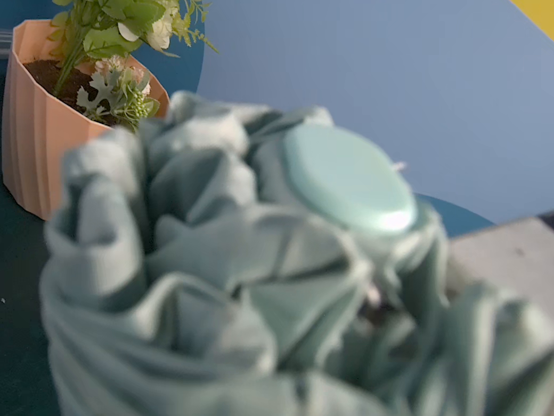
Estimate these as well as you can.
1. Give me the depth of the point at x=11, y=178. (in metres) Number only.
0.386
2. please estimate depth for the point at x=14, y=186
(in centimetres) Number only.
38.7
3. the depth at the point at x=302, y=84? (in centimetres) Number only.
57.4
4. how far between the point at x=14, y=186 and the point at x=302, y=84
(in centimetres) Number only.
43.1
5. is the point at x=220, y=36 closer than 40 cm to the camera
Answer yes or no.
no
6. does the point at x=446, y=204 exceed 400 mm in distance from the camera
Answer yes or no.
yes
